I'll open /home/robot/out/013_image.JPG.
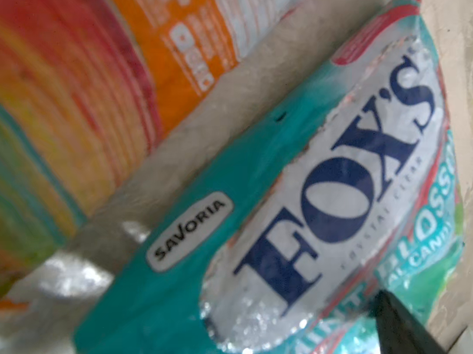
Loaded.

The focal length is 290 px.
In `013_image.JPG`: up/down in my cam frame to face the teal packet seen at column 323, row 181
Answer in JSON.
{"estimate": "up"}

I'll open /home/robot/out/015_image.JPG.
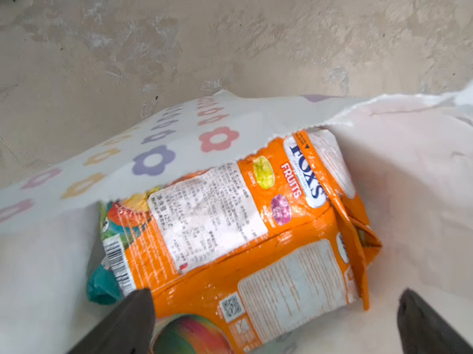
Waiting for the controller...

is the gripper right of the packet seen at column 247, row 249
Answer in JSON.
{"estimate": true}

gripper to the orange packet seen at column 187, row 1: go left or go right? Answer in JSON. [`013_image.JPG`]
{"estimate": "left"}

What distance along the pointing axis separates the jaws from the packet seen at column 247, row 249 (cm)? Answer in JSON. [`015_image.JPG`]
{"estimate_cm": 6.4}

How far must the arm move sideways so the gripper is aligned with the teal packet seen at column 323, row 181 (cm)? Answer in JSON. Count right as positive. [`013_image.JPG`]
{"right_cm": 1.4}

